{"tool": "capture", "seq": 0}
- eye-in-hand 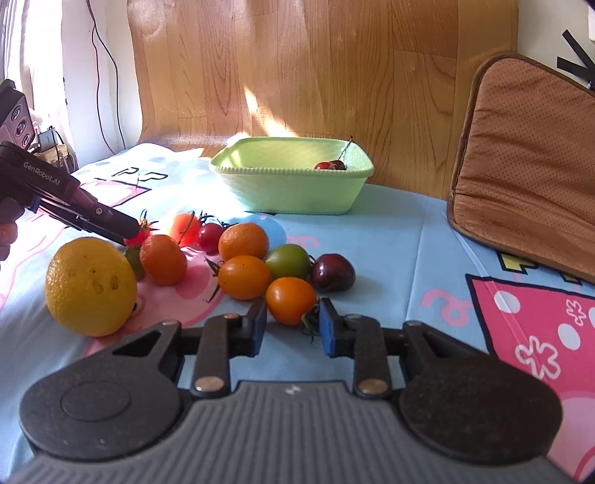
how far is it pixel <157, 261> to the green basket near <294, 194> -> ~14.8 centimeters
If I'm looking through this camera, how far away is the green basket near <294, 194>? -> ~27.2 centimeters
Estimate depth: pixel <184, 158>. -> ~49.0 centimeters
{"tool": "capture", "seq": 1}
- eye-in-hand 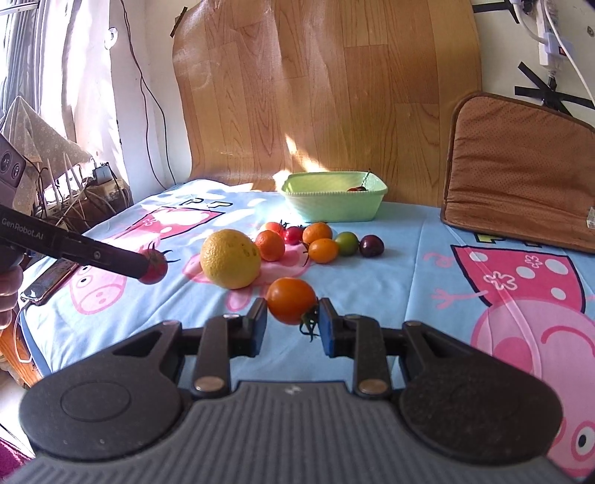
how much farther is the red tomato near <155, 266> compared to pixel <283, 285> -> ~4.0 centimeters
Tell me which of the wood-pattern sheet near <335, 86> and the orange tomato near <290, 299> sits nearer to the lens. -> the orange tomato
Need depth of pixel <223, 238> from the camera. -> ~28.1 centimeters
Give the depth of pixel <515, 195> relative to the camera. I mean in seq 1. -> ~40.7 centimeters
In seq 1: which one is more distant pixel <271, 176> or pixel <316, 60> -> pixel <271, 176>
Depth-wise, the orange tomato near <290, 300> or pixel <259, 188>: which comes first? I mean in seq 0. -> the orange tomato near <290, 300>
